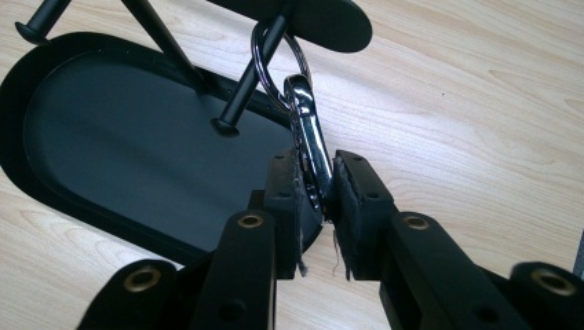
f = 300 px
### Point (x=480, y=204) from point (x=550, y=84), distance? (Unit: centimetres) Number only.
13.7

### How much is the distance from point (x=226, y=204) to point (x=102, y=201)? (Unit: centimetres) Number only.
11.3

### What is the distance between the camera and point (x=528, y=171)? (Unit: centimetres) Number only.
27.3

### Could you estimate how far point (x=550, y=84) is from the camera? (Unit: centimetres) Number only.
28.3

